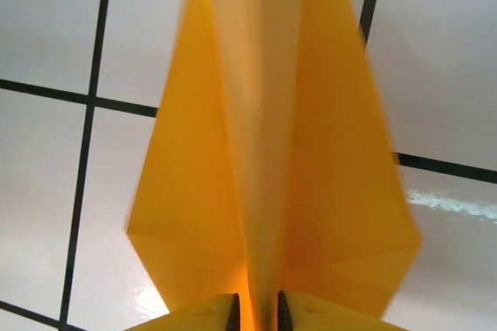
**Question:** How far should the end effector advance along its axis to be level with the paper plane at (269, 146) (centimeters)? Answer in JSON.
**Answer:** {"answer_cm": 4.1}

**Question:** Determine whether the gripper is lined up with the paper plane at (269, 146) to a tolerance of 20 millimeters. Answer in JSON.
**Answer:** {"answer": false}

